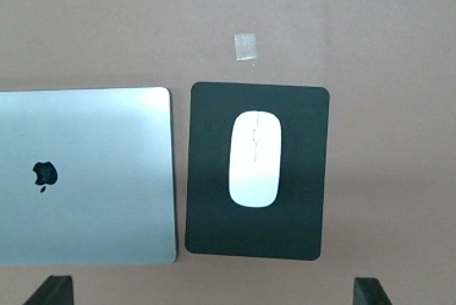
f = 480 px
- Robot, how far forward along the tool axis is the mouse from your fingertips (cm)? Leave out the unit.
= 39.8
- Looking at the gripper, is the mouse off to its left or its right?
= right
